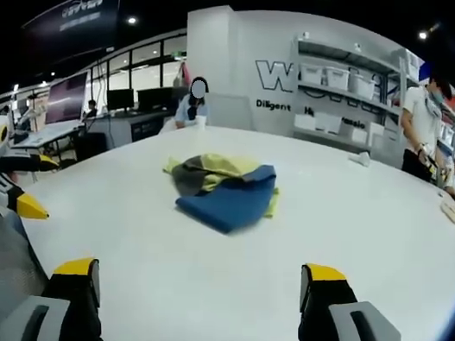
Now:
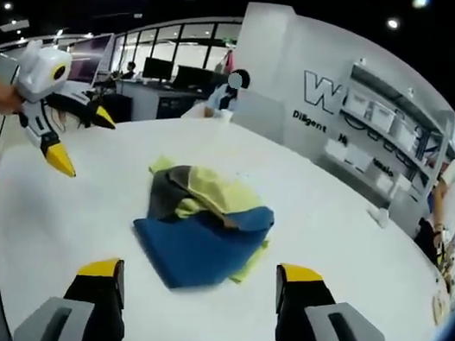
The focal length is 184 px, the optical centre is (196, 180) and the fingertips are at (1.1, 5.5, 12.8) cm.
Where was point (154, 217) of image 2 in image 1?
[190, 195]
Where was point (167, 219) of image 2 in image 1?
[200, 194]
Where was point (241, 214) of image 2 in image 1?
[252, 173]
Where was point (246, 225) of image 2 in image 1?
[259, 176]
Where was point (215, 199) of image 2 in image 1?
[229, 169]
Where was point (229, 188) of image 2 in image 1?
[235, 160]
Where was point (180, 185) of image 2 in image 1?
[199, 167]
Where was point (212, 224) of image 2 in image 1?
[235, 184]
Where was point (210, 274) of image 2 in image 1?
[250, 214]
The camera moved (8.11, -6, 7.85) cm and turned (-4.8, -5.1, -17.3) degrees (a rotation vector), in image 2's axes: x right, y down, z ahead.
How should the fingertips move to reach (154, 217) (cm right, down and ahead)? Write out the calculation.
Match in image 1: (190, 195)
Lens distortion: small
Corrected for the turn = (190, 195) rotated by (4.8, 5.1, 17.3) degrees = (204, 180)
Shift in x = 204 − 154 = 50 px
Pixels from centre = 204 − 196 = 8 px
Depth = (focal length × move right − pixels from centre × move ahead) ÷ shift = (184 × 8.11 − 8 × 7.85) ÷ 50 = (1492.24 − 62.8) ÷ 50 = 1429.44 ÷ 50 = 28.6 cm
Right of the camera ≈ -6.7 cm
Down from the camera ≈ 5.9 cm
Offset = (right, down, depth) − fingertips = (-6.7, 5.9, 28.6) − (1.1, 5.5, 12.8) = (-7.8, 0.4, 15.8) cm
Between the fingers? no
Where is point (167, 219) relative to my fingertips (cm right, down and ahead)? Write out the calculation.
Match in image 1: (200, 194)
Lens distortion: small
Corrected for the turn = (200, 194) rotated by (4.8, 5.1, 17.3) degrees = (214, 182)
Shift in x = 214 − 167 = 47 px
Pixels from centre = 214 − 196 = 18 px
Depth = (focal length × move right − pixels from centre × move ahead) ÷ shift = (184 × 8.11 − 18 × 7.85) ÷ 47 = (1492.24 − 141.3) ÷ 47 = 1350.94 ÷ 47 = 28.7 cm
Right of the camera ≈ -4.6 cm
Down from the camera ≈ 6.3 cm
Offset = (right, down, depth) − fingertips = (-4.6, 6.3, 28.7) − (1.1, 5.5, 12.8) = (-5.7, 0.8, 15.9) cm
Between the fingers? no
